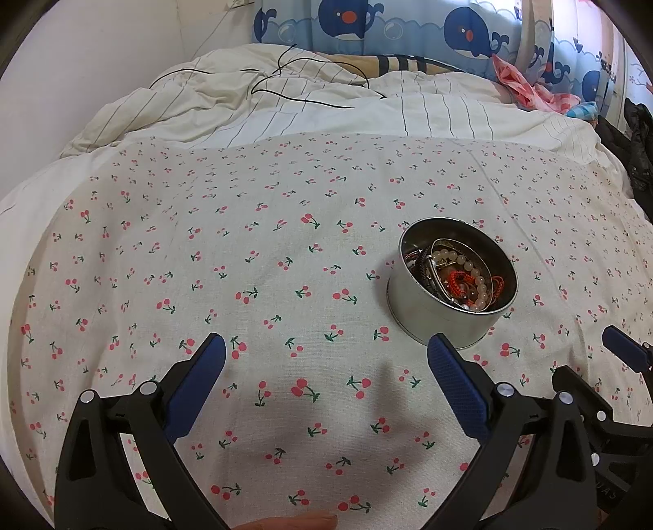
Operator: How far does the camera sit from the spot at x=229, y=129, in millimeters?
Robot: 473 mm.
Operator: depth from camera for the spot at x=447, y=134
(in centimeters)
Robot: 43.2 cm.
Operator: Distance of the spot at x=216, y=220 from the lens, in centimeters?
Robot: 24.6 cm.
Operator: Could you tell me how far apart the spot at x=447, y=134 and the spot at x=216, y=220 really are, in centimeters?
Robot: 47.5 cm.
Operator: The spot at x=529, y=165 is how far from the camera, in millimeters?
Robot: 308 mm.
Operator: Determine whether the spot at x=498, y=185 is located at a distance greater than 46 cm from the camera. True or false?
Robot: False.
